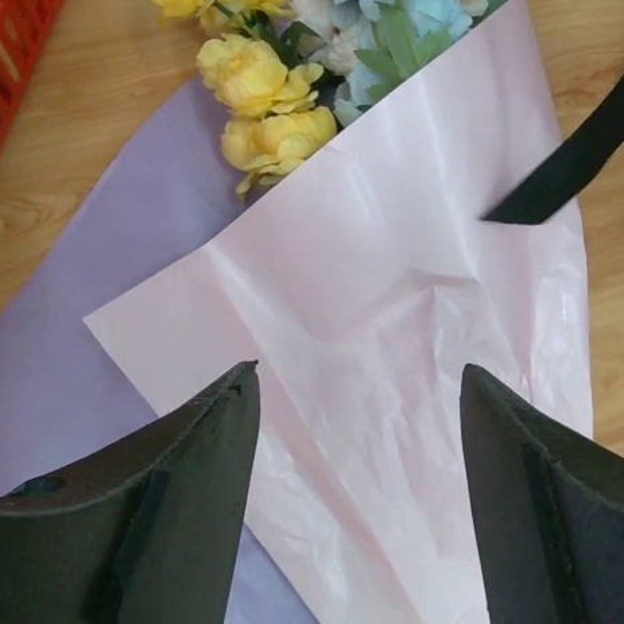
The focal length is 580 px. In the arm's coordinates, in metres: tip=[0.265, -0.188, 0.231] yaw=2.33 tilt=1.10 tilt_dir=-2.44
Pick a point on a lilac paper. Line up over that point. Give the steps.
Lilac paper: pixel (37, 402)
Where the gripper would land: (317, 405)
Error right in the image ≈ -0.166 m
Error up in the image ≈ -0.001 m
Image right, in the arm's axes = (cos(yaw), sin(yaw)) = (cos(2.33), sin(2.33)) = (-0.688, 0.725)
Image up, in the arm's axes = (-sin(yaw), cos(yaw)) = (-0.725, -0.688)
Move = error right · image right + error up · image up = -0.166 · (-0.688, 0.725) + (-0.001) · (-0.725, -0.688) = (0.115, -0.120) m
Goal = tip + move = (0.265, -0.188) + (0.115, -0.120) = (0.380, -0.308) m
Length of the move = √(0.115² + (-0.120)²) = 0.166 m
Lined up to begin with (within 0.02 m)? 0.166 ≥ 0.02, so no
